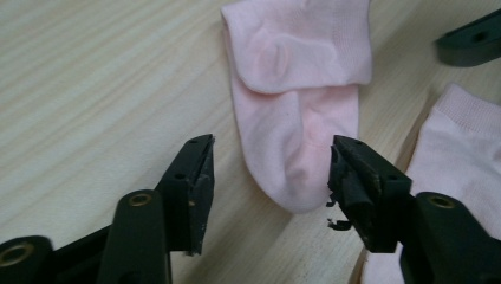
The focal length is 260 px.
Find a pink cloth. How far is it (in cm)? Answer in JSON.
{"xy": [298, 47], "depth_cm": 13.8}
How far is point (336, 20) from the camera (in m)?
0.136
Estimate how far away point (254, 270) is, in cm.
11.0
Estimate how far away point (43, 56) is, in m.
0.130
